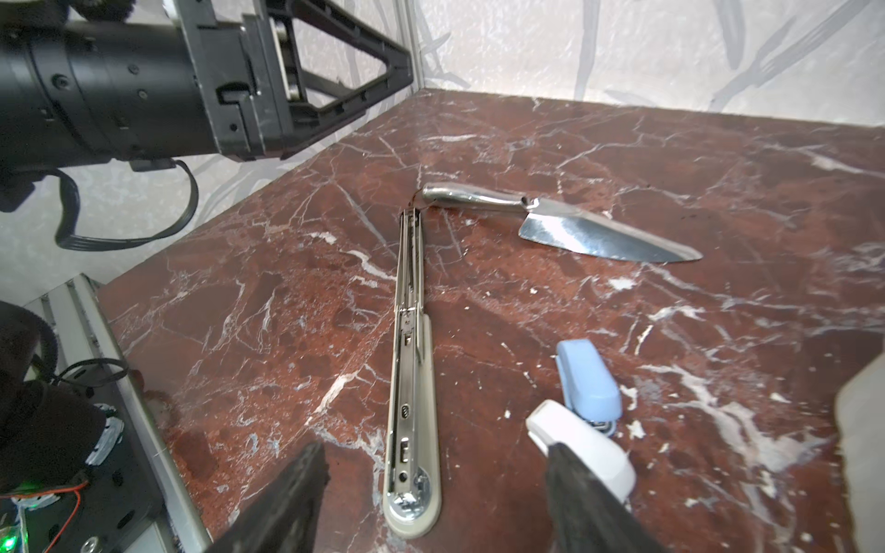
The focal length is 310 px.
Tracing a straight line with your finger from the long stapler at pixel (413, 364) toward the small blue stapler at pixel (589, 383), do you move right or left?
right
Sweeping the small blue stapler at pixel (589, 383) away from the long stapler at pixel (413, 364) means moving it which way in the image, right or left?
right
